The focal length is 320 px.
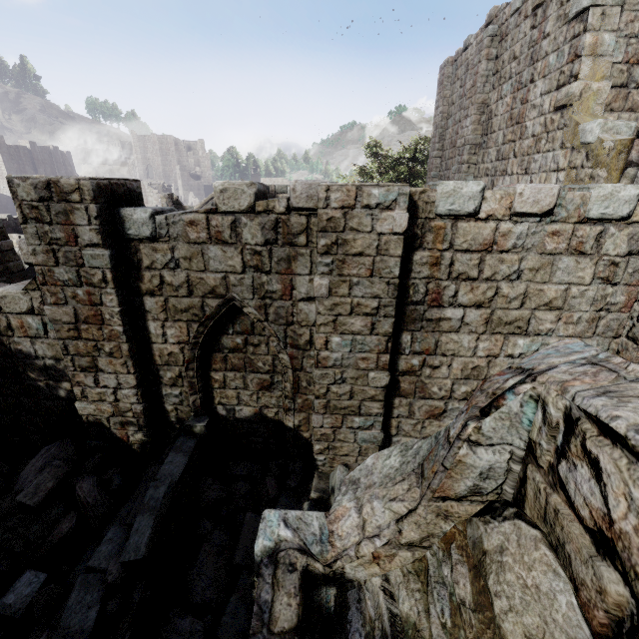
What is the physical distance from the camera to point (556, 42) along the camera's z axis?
812cm

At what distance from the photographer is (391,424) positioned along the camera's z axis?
6.46 meters

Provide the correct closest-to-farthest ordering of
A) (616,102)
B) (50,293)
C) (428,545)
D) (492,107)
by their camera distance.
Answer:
(428,545)
(50,293)
(616,102)
(492,107)

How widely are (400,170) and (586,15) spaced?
1726 centimetres

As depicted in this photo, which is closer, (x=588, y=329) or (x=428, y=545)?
(x=428, y=545)

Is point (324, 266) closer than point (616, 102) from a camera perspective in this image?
Yes

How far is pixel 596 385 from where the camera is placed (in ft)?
3.10

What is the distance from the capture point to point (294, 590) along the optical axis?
1.43 m

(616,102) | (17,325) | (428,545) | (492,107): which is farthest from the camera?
(492,107)

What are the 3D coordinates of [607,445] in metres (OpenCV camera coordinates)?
(0.73, 0.32, 0.81)

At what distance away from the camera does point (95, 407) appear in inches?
245

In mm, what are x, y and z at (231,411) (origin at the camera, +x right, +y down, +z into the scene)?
(-1907, 1993, 6895)

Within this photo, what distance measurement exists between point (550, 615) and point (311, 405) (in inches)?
220

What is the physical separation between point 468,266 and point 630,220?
7.84 ft

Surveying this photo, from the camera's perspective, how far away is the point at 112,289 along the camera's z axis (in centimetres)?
530

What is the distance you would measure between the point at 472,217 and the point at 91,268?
20.0 feet

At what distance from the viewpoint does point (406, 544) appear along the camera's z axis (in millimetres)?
1413

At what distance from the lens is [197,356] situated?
618 cm

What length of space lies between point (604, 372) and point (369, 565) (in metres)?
1.27

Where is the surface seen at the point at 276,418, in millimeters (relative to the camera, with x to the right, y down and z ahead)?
(-937, 2144, 6895)

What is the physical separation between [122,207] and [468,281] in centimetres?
593

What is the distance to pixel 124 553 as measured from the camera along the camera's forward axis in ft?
14.9
